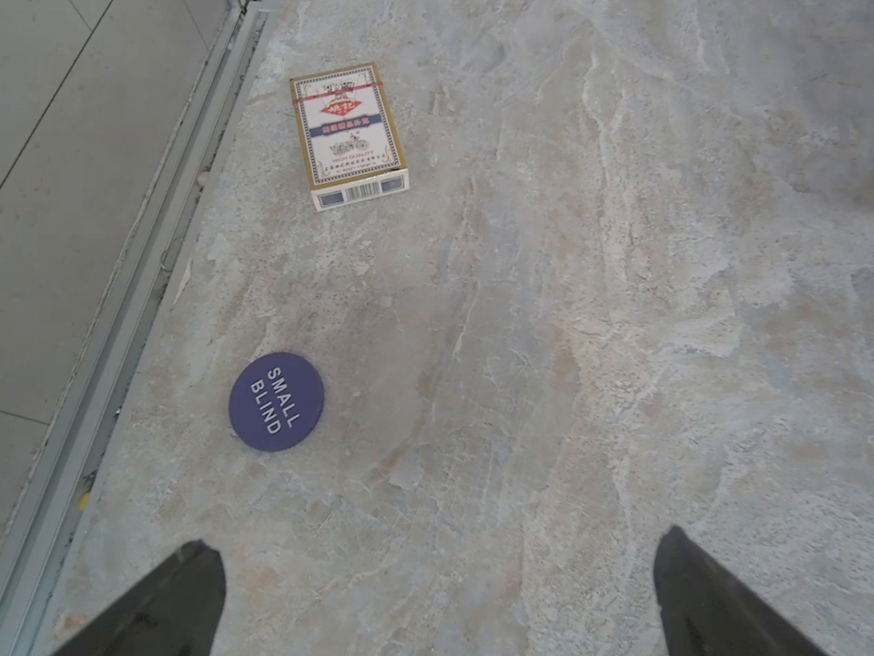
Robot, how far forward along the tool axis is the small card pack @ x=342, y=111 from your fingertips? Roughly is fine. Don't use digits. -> Two hundred forty-seven millimetres.
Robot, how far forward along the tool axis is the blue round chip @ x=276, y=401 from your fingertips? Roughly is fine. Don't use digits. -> One hundred twenty-four millimetres.
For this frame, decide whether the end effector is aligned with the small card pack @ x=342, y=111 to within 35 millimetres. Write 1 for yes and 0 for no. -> 0
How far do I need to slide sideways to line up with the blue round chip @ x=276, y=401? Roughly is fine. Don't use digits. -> Left: eighty-three millimetres.
